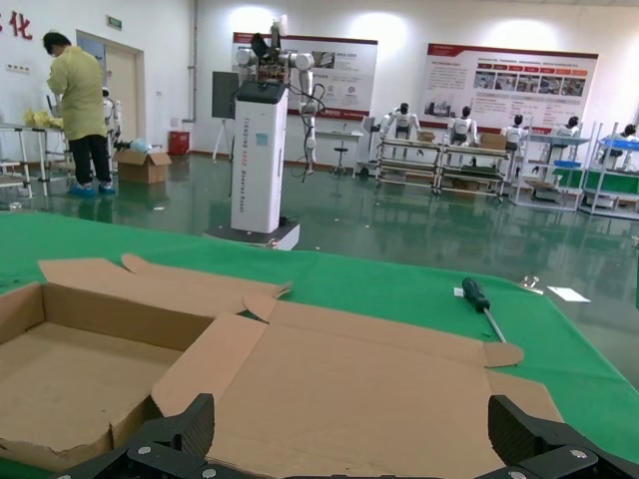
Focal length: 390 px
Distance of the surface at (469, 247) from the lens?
It's roughly 3.68 metres from the lens.
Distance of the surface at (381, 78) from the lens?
It's roughly 6.46 metres from the lens.
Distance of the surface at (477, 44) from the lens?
It's roughly 6.09 metres from the lens.
